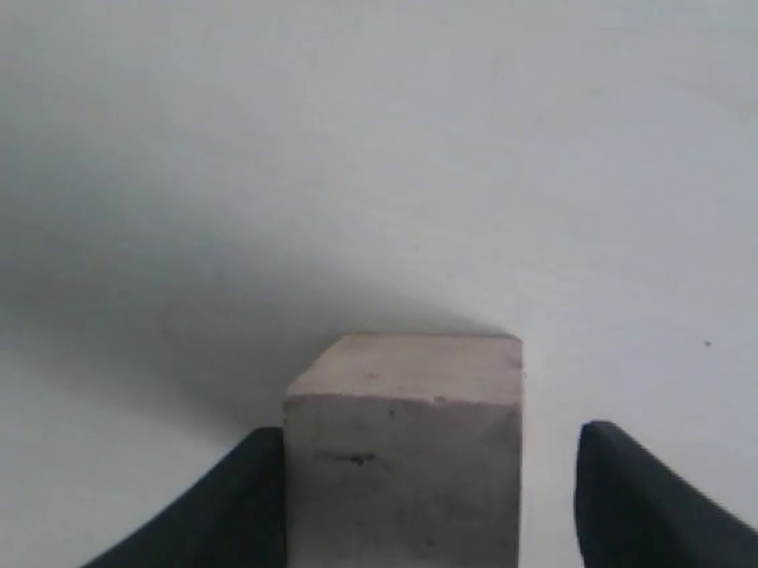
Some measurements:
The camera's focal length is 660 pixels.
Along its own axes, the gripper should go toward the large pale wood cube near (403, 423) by 0.5 cm to the left and 2.1 cm up.
